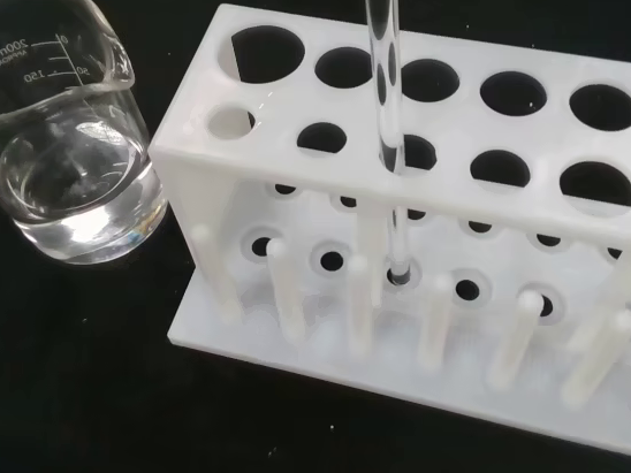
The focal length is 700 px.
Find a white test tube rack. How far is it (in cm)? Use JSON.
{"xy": [521, 323], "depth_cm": 22.1}
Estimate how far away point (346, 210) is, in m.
0.31
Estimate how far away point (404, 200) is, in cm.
21.1
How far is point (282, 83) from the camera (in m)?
0.24
